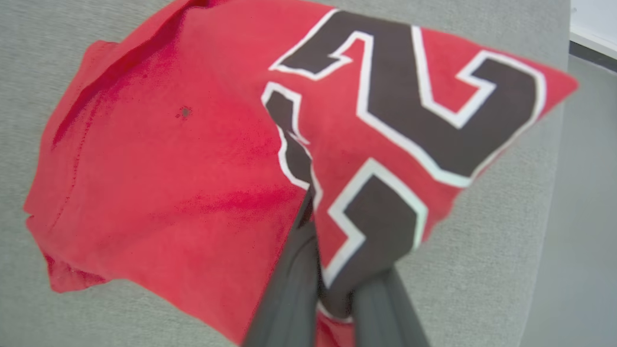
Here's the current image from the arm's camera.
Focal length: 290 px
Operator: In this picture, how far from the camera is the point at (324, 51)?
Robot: Around 8.9 centimeters.
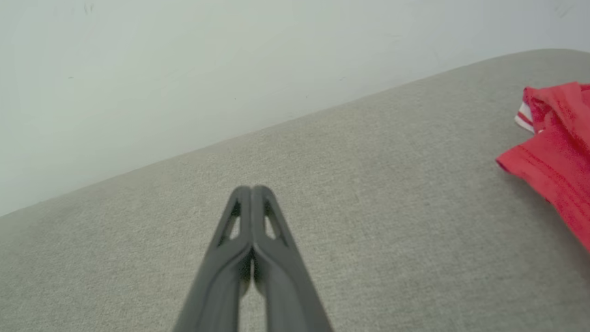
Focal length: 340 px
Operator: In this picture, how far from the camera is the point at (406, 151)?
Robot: Around 33.0 centimeters.
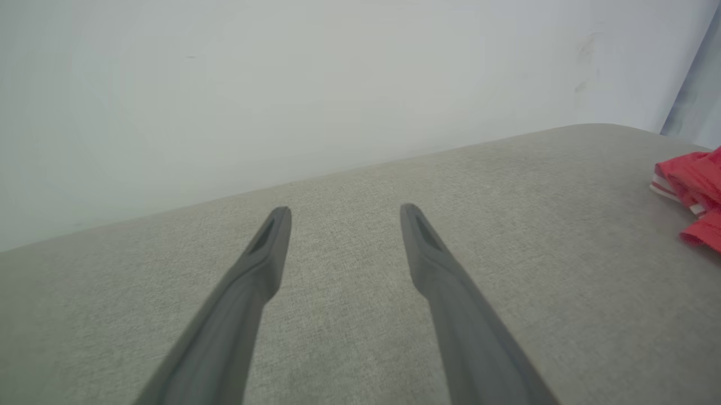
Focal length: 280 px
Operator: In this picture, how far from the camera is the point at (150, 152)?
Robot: Around 44.0 centimeters.
